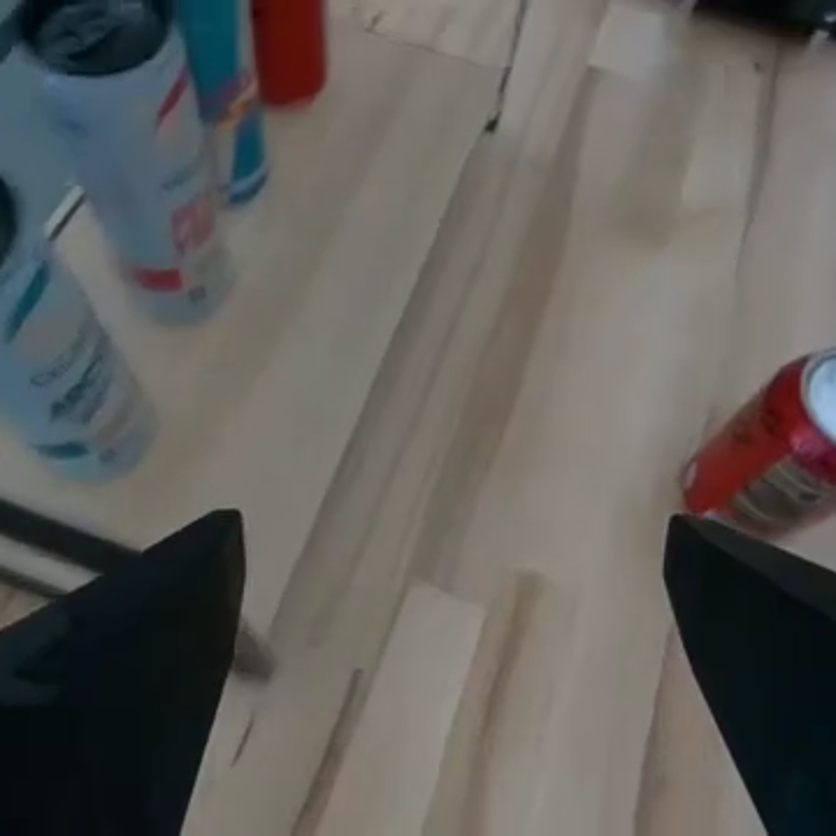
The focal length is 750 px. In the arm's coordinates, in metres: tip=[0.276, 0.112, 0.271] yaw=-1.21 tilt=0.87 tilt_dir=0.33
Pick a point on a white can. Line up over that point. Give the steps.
White can: at (105, 45)
Where the gripper would land: (409, 759)
Gap right in the picture ≈ -0.115 m
Gap up in the picture ≈ 0.210 m
Picture right, in the arm's axes = (cos(yaw), sin(yaw)) = (cos(-1.21), sin(-1.21)) = (0.353, -0.936)
Picture up, in the arm's axes = (-sin(yaw), cos(yaw)) = (0.936, 0.353)
Move = gap right * picture right + gap up * picture up = -0.115 * (0.353, -0.936) + 0.210 * (0.936, 0.353) = (0.156, 0.182) m
Target = tip + move = (0.276, 0.112) + (0.156, 0.182) = (0.432, 0.294) m
Distance to move = sqrt(0.156^2 + 0.182^2) = 0.240 m
Lined up already (within 0.02 m)? 0.240 >= 0.02, so no
